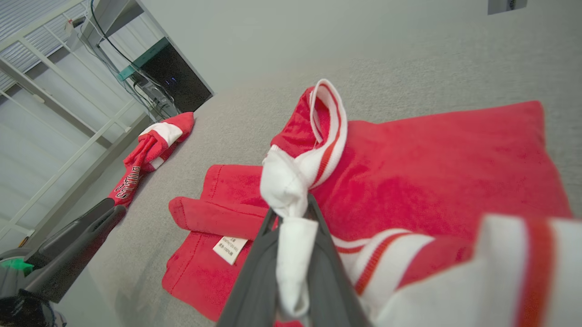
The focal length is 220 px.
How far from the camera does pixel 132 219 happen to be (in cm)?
33.4

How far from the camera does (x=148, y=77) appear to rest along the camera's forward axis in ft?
3.707

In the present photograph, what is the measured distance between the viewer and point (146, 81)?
1169 mm

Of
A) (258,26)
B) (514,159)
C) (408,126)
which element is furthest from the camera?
(258,26)

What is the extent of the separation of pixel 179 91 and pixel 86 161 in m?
1.028

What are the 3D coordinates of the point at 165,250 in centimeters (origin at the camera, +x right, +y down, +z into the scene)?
(-13.4, 9.5, 23.8)

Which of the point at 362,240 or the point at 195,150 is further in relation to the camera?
the point at 195,150

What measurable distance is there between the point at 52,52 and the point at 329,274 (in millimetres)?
2206

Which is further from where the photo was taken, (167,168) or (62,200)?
(62,200)

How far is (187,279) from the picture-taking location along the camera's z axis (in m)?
0.187

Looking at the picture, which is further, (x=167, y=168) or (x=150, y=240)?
(x=167, y=168)

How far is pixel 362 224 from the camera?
133mm

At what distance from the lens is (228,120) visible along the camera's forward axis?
38.3cm

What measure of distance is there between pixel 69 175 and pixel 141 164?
5.933ft

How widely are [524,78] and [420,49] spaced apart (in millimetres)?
113

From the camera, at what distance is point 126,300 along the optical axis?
0.226 m

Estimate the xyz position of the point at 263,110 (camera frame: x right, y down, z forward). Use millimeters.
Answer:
(-41, -78, 334)

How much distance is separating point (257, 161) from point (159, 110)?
1.324 meters

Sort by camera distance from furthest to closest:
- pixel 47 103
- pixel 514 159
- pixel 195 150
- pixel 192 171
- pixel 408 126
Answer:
pixel 47 103 > pixel 195 150 > pixel 192 171 > pixel 408 126 > pixel 514 159

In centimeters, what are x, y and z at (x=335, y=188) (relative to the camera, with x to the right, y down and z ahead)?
(3.0, 1.7, 14.9)

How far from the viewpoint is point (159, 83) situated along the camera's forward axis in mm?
1181

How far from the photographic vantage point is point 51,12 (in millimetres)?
1315

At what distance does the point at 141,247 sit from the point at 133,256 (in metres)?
0.014
